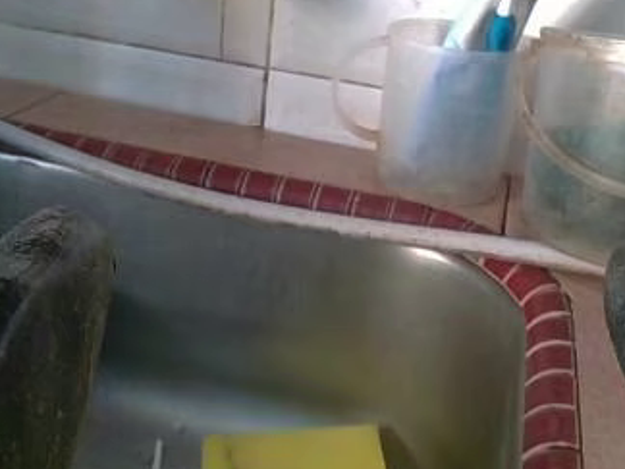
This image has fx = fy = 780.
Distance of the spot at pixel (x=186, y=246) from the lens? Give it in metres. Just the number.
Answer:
0.410
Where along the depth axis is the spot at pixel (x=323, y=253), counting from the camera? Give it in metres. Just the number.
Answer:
0.389
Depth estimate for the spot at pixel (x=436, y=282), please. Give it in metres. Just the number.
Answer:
0.369
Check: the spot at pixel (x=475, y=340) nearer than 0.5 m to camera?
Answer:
Yes.
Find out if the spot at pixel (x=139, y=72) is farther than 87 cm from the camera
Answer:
No.
